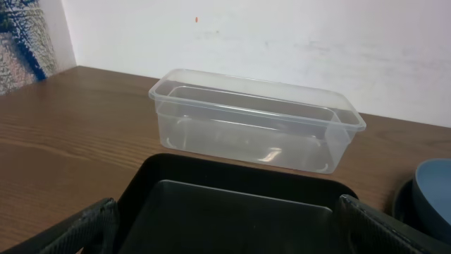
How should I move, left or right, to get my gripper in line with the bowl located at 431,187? right
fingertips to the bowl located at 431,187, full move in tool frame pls right: 30.6 cm, down: 15.8 cm and forward: 19.6 cm
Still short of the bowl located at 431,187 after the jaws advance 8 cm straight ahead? yes
